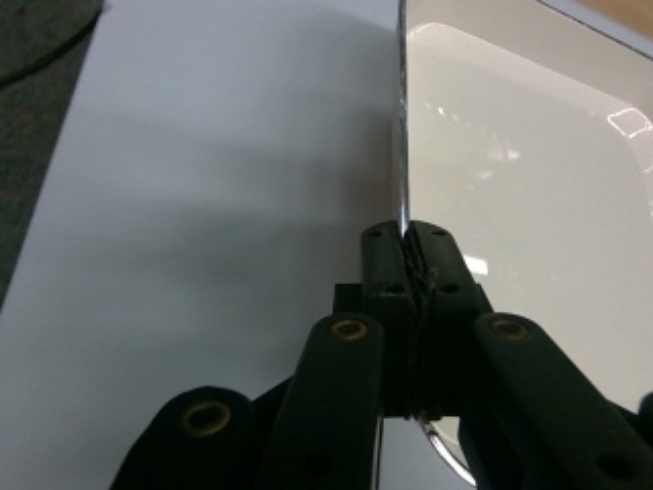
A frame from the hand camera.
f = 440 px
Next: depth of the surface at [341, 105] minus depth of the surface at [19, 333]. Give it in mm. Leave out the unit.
57

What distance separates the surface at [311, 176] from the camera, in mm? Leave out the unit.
155

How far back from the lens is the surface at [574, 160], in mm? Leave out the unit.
212

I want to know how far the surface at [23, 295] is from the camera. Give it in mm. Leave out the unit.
116

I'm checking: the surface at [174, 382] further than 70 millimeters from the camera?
yes

